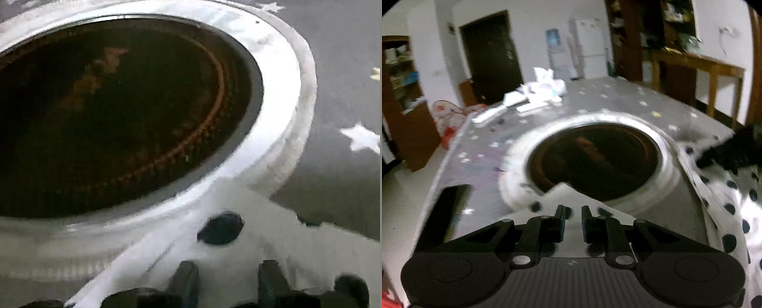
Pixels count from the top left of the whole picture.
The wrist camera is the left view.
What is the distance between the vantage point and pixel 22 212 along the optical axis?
21.1cm

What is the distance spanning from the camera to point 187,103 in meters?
0.27

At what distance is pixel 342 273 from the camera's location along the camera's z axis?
0.15 meters

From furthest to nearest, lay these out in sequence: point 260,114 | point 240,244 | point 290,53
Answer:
point 290,53, point 260,114, point 240,244

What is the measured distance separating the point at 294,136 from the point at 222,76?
0.08 metres

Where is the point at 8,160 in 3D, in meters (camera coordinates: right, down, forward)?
(-0.106, 0.003, 0.243)

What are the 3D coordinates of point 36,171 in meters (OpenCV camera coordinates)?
(-0.085, 0.009, 0.234)

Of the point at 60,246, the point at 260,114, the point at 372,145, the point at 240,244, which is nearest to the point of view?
the point at 240,244

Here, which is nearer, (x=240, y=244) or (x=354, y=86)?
(x=240, y=244)

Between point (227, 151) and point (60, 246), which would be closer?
point (60, 246)

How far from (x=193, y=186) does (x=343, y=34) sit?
19.0cm

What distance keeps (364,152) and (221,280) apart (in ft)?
0.38

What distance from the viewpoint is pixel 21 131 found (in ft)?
0.86

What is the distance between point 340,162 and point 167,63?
148 mm

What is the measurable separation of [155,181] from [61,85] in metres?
0.12

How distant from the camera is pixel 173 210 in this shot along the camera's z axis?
204 millimetres

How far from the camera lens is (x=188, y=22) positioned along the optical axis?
352 mm

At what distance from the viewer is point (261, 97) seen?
0.869ft

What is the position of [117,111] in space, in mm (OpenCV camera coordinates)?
(-45, -27, 269)

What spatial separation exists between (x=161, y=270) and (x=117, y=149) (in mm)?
102

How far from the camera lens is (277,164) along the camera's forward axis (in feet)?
0.72

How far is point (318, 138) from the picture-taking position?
0.23 metres

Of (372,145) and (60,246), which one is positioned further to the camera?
(372,145)
